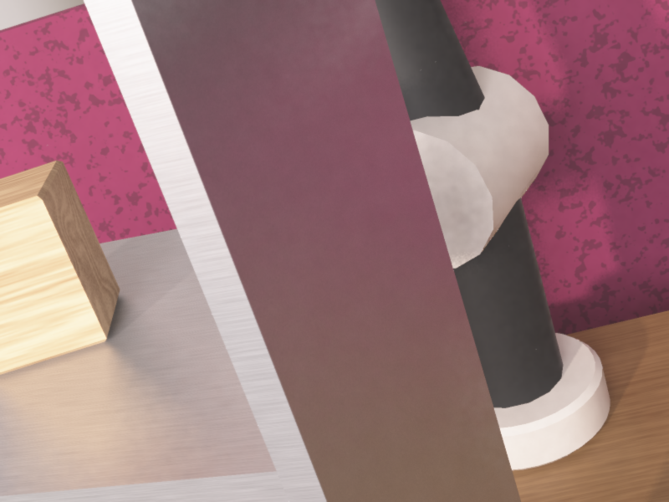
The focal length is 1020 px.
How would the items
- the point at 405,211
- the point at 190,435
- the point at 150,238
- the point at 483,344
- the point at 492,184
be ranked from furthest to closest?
the point at 483,344 → the point at 492,184 → the point at 150,238 → the point at 405,211 → the point at 190,435

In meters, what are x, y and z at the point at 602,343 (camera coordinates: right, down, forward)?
(0.203, 0.070, 0.769)

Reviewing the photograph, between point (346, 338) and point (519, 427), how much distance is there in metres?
0.394

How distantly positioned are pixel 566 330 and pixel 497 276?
418 millimetres

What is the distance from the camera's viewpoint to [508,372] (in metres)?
0.662

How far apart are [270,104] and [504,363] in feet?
1.415

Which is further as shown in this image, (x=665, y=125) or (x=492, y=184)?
(x=665, y=125)

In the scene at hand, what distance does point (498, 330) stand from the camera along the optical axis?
0.649m

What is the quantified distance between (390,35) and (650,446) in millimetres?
309

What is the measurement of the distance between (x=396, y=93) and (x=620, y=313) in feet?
2.296

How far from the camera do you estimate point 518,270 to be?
63.8 cm

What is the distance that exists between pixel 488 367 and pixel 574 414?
0.062 m

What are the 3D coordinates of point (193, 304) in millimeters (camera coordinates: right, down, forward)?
(-50, 19, 360)

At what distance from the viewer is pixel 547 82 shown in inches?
36.06

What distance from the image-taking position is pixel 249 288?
0.764ft

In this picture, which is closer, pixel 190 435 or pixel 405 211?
pixel 190 435

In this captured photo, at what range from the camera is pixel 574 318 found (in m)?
1.018

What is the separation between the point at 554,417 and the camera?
652mm

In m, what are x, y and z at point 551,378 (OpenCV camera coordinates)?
(0.144, 0.085, 0.675)

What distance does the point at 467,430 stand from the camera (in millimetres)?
392

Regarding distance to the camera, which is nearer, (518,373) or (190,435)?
(190,435)

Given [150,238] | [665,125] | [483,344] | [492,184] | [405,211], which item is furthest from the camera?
[665,125]

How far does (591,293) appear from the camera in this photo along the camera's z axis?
1.005 m
